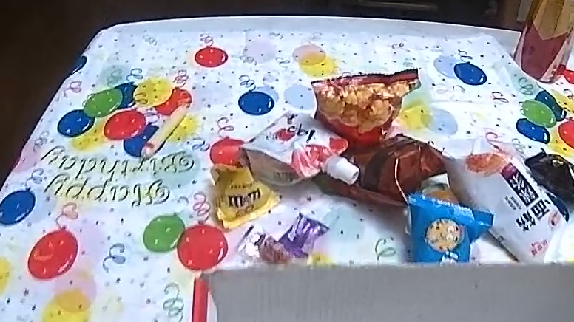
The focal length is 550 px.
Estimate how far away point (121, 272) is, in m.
0.41
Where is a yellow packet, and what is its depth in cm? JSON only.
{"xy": [240, 198], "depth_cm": 44.6}
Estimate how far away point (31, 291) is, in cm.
39.0
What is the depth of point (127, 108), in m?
0.56
